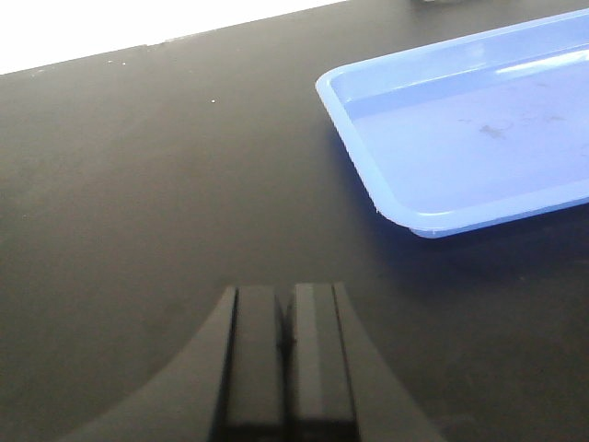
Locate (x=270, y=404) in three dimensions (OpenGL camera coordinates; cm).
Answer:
(-0.2, -3.3, -7.5)

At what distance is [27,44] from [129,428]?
2.793ft

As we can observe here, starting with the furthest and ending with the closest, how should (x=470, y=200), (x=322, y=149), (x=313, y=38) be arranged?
(x=313, y=38) → (x=322, y=149) → (x=470, y=200)

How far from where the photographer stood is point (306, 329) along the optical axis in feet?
0.30

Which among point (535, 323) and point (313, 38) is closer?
point (535, 323)

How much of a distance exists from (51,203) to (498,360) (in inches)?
14.82

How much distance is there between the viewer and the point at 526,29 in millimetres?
450

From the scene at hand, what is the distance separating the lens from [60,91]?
2.116ft

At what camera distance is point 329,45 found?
603mm

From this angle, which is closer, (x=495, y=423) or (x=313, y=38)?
(x=495, y=423)

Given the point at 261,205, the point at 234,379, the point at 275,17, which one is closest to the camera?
the point at 234,379

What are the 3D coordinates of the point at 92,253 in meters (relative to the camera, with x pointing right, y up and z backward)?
(-0.145, -0.040, -0.345)

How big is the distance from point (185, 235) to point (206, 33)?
1.650ft

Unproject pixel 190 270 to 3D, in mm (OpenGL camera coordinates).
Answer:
(-65, -47, -311)

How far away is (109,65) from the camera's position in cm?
69.5

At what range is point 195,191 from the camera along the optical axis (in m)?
0.39

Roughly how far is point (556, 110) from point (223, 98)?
13.20 inches

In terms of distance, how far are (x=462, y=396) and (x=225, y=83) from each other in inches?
17.83

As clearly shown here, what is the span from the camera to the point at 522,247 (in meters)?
0.27

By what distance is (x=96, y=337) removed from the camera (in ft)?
0.92

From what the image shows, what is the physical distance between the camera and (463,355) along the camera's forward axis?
22.7 cm

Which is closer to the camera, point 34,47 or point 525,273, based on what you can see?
point 525,273

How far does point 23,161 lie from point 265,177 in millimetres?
288
